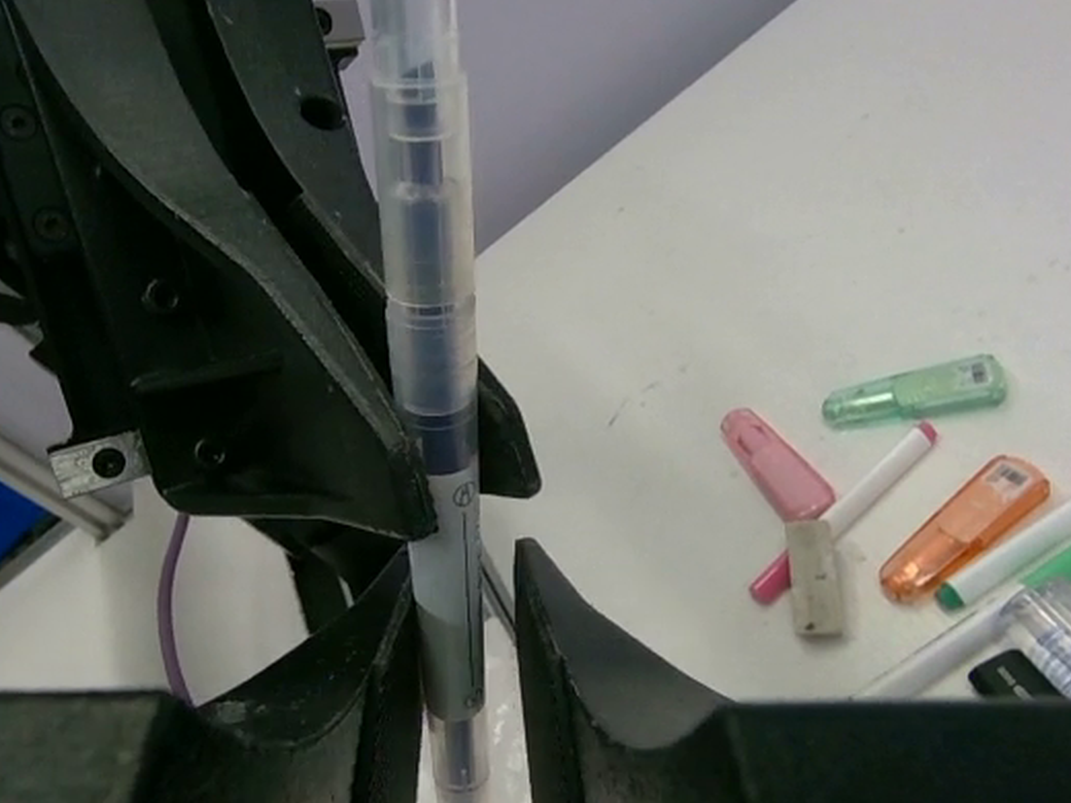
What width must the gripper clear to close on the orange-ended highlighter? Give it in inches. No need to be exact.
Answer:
1in
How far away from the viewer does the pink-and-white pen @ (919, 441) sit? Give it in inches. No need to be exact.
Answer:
16in
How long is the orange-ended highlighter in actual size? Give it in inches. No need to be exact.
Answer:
3in
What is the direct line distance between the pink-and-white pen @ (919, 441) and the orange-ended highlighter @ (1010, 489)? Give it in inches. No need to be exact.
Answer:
2in
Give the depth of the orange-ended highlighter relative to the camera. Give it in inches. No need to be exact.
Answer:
14in
